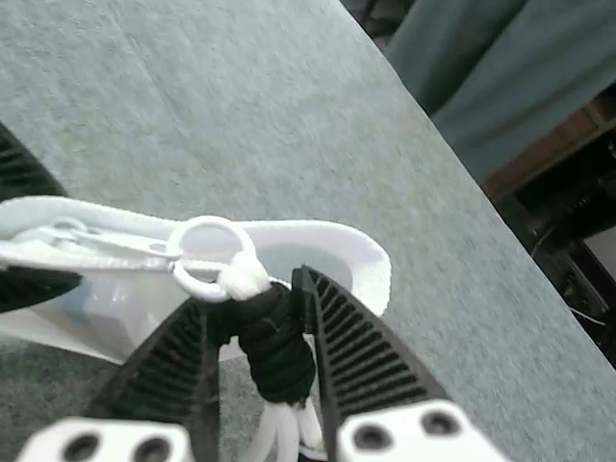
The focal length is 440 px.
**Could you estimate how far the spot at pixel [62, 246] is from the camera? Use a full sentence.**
In this image, the depth of the spot at pixel [62, 246] is roughly 0.122 m.

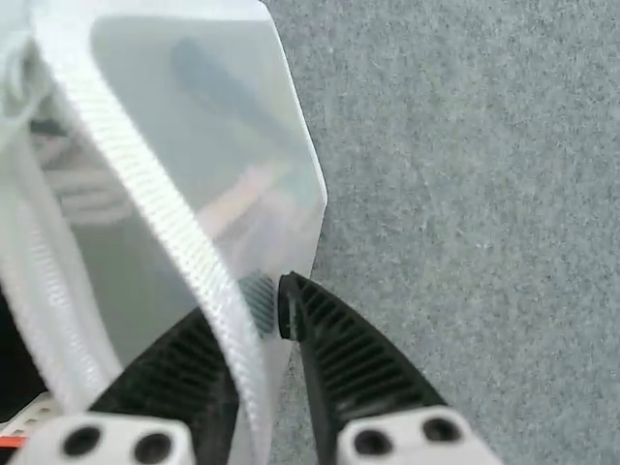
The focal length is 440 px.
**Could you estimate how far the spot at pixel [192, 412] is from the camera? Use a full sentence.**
In this image, the depth of the spot at pixel [192, 412] is roughly 0.086 m.

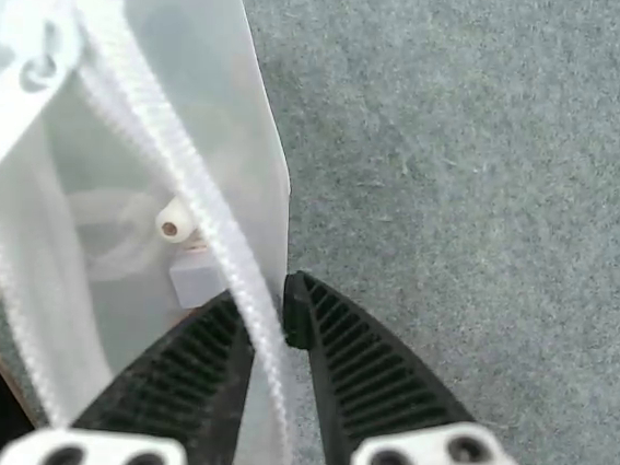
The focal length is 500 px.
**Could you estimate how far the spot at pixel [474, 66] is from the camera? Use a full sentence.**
In this image, the depth of the spot at pixel [474, 66] is roughly 0.319 m.

